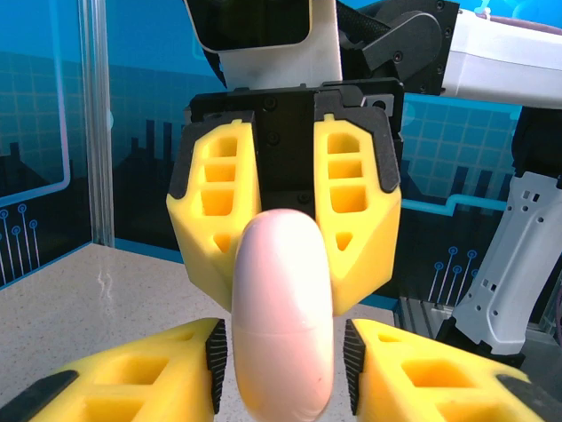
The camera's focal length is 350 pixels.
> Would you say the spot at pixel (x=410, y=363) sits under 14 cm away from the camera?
yes
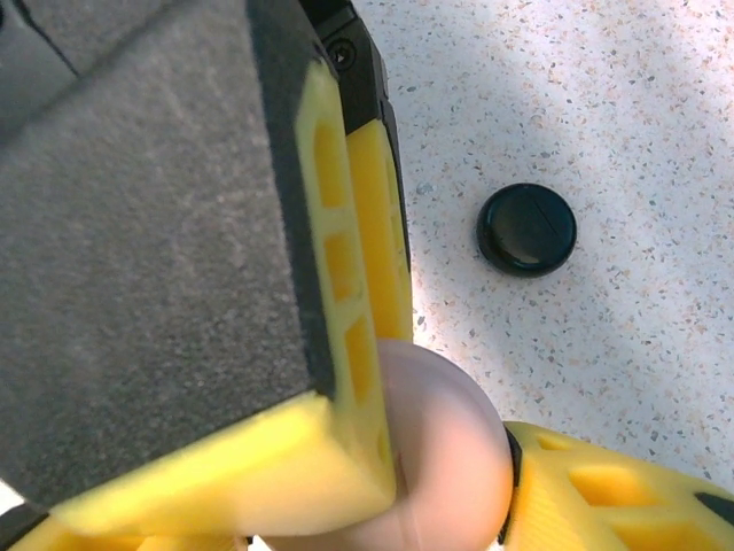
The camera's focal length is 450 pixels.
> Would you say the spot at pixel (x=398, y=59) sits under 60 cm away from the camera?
yes
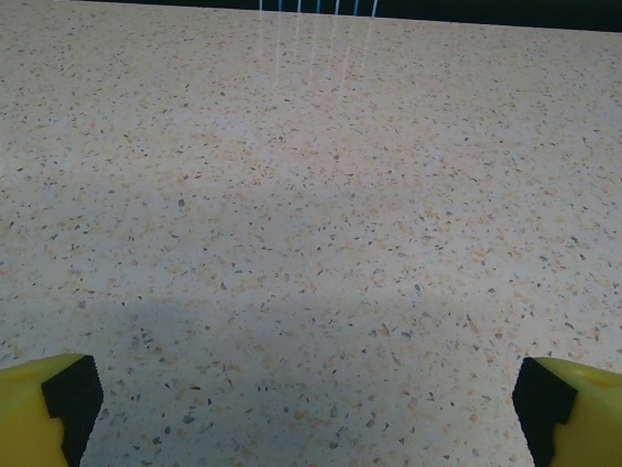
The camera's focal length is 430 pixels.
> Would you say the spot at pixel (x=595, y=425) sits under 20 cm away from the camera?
yes
